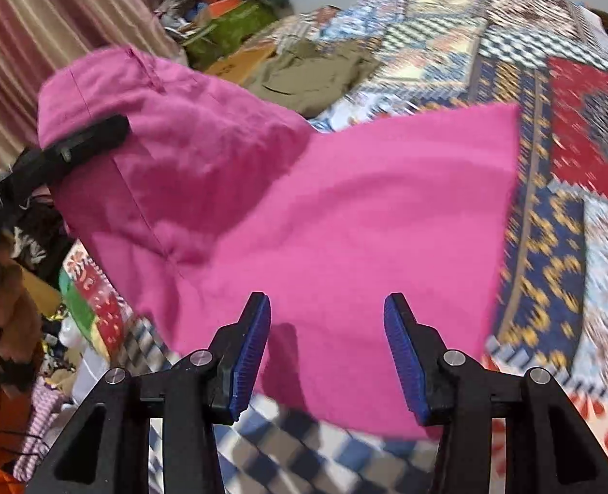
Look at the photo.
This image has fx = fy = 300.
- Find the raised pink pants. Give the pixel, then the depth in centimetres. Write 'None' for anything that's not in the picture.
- (358, 199), 18cm
